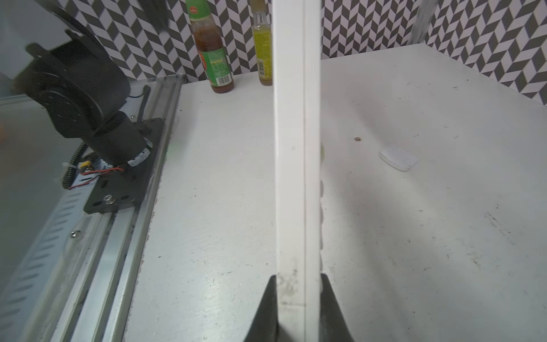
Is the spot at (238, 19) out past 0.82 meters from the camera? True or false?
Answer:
false
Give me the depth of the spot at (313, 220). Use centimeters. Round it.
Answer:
It's 6 centimeters away.
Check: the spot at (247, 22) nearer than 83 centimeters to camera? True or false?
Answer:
true
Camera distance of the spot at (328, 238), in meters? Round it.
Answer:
I'd estimate 0.22 meters.
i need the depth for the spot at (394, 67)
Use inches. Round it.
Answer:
I'd say 20 inches.
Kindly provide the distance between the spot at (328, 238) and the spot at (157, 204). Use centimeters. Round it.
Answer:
Close to 24 centimeters.
